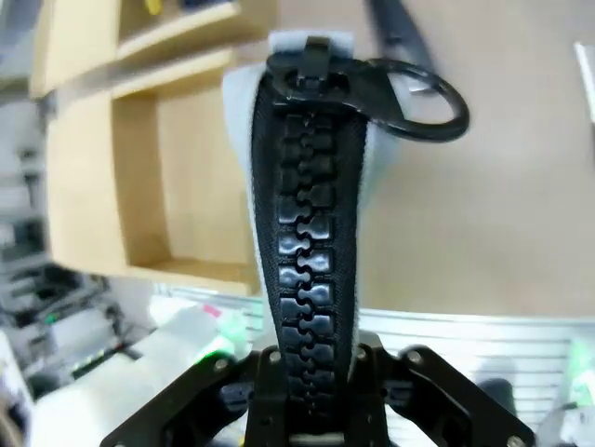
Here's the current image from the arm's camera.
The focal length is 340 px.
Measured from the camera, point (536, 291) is 294 millimetres away.
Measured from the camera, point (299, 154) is 78 millimetres away.
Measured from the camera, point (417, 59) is 272 millimetres away.
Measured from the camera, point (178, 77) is 310 millimetres away.
